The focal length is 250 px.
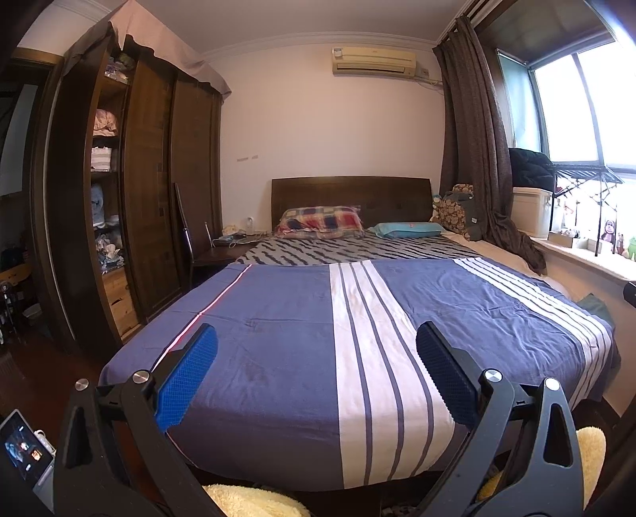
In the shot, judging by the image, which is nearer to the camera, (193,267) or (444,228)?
(193,267)

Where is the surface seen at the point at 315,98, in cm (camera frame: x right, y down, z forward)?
(-3.5, -150.0, 198.4)

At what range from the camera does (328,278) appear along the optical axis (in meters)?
0.967

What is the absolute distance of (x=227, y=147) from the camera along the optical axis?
84.58 inches

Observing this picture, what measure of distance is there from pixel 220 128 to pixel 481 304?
253.5cm

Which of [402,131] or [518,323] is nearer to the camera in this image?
[518,323]

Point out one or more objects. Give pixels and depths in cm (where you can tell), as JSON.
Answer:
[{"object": "dark headboard", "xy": [350, 195], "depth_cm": 211.4}, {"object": "bed", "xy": [278, 350], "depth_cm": 50.2}, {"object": "zebra-patterned sheet", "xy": [350, 249]}]

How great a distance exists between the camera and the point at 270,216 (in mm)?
2272

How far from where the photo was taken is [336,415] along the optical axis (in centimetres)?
33.1

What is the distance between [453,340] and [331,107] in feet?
7.270

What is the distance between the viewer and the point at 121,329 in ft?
3.492

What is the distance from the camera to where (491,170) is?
1.309 metres

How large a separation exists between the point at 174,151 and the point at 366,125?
5.471 feet

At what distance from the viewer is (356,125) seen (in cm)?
203.1

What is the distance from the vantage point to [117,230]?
42.93 inches

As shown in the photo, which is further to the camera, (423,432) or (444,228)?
(444,228)

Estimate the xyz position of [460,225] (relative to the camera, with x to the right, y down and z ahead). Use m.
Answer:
(1.135, -0.249, 1.715)

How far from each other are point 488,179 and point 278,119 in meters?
1.884
